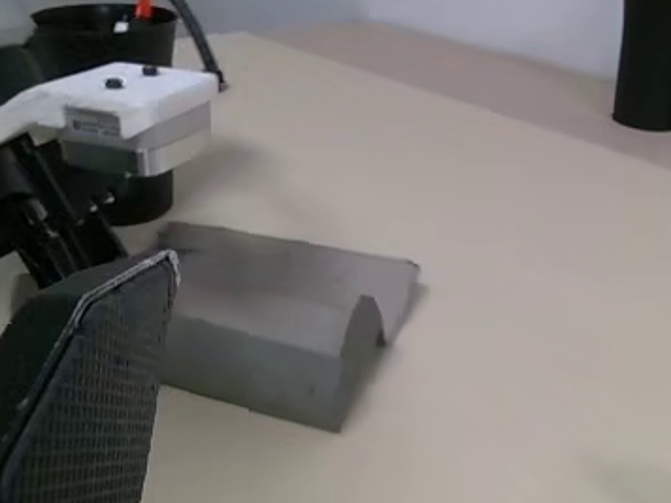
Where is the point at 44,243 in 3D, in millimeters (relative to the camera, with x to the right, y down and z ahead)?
(-117, -3, 303)

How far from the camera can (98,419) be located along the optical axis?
0.245 ft

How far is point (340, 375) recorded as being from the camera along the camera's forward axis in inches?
11.05

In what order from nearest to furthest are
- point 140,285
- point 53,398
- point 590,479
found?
point 53,398
point 140,285
point 590,479

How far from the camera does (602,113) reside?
67.0 centimetres

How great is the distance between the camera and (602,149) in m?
0.589

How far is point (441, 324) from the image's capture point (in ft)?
1.181

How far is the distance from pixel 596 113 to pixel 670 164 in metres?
0.117

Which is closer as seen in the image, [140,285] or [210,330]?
[140,285]

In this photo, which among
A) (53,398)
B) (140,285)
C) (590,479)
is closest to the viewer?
(53,398)

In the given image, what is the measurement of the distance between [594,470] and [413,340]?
103 mm

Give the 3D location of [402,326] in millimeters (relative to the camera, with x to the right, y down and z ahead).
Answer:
(33, 36, 358)

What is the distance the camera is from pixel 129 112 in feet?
0.806

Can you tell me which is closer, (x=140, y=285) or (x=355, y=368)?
(x=140, y=285)

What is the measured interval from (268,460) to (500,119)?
45.1 cm

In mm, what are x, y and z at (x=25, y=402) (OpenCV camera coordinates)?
(-26, 13, 64)

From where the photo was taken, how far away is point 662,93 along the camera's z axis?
0.621 meters

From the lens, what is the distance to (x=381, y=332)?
0.340m

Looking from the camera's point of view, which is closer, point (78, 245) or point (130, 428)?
point (130, 428)

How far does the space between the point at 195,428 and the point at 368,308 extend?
0.282ft

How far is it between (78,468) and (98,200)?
27.6 centimetres

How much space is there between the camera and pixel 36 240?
30.2 centimetres

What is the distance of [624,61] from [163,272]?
617 millimetres
